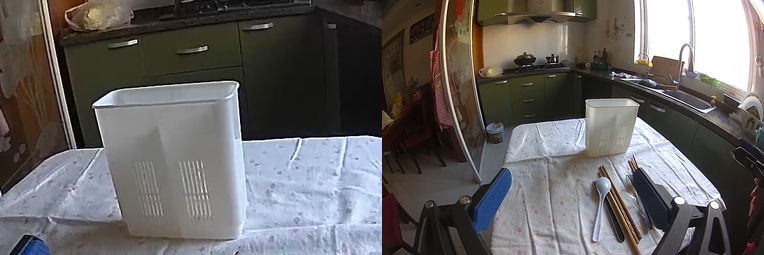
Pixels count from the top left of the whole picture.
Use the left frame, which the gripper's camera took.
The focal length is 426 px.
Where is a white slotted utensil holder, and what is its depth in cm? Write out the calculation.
Position in the image: (177, 161)
Edge pixels: (164, 85), (178, 239)
Size in pixels = √((178 - 164)² + (239 - 85)²) = 155 px
Actual size ≈ 16.6 cm
Depth = focal length · actual size / size in pixels = 426 · 16.6 / 155 = 45.6 cm
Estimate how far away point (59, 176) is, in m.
0.649
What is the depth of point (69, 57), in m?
2.014
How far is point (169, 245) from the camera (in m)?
0.441
